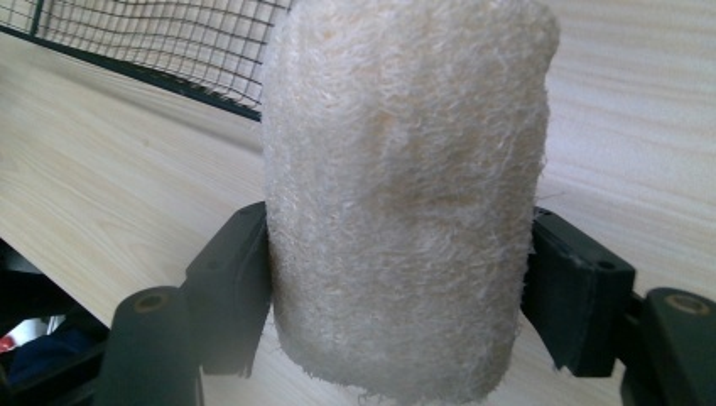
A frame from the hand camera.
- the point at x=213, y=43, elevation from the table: 0 millimetres
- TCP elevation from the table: 91 millimetres
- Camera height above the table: 199 millimetres
